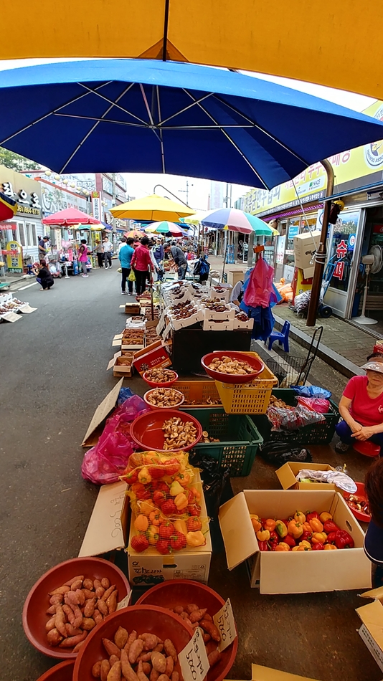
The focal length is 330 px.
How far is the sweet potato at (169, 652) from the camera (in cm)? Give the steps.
Endpoints: (165, 639), (175, 662)
True size ≈ 12.6 cm
Apparent size = √((175 - 165)² + (662 - 639)²) = 25 px
Distance from the camera = focal length × true size / apparent size = 330 × 12.6 / 25 = 166.3 cm
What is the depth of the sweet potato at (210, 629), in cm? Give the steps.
Endpoints: (200, 621), (220, 639)
True size ≈ 15.2 cm
Apparent size = √((220 - 200)² + (639 - 621)²) = 27 px
Distance from the camera = focal length × true size / apparent size = 330 × 15.2 / 27 = 185.8 cm
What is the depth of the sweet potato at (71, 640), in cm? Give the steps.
Endpoints: (59, 645), (87, 634)
True size ≈ 16.3 cm
Apparent size = √((87 - 59)² + (645 - 634)²) = 30 px
Distance from the camera = focal length × true size / apparent size = 330 × 16.3 / 30 = 179.3 cm
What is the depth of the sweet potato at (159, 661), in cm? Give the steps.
Endpoints: (158, 651), (158, 673)
True size ≈ 10.4 cm
Apparent size = 673 - 651 = 22 px
Distance from the camera = focal length × true size / apparent size = 330 × 10.4 / 22 = 156.0 cm
